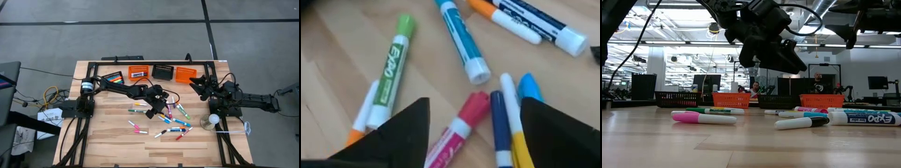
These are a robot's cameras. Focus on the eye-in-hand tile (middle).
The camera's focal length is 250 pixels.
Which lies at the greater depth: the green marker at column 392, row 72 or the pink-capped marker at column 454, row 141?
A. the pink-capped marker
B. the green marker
B. the green marker
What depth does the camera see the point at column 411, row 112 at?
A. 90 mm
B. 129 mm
A. 90 mm
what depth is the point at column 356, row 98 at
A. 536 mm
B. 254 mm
B. 254 mm
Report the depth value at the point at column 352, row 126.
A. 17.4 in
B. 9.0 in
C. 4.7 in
B. 9.0 in
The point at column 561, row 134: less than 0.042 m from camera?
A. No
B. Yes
A. No
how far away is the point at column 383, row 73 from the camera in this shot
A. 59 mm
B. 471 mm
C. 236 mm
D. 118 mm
C. 236 mm
